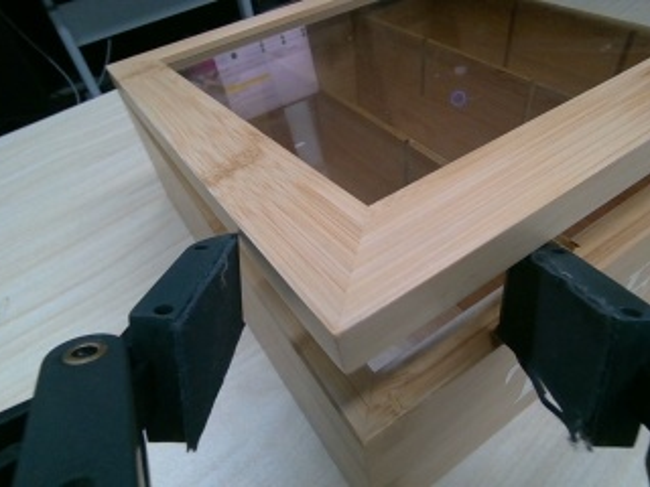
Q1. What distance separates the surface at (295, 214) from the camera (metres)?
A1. 0.094

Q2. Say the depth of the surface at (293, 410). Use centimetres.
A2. 17.7

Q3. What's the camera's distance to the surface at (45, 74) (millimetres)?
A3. 1880

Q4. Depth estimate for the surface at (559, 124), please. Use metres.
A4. 0.105

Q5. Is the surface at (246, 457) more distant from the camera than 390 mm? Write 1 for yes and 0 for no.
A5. 0

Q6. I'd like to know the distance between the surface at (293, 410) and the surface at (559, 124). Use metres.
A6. 0.139

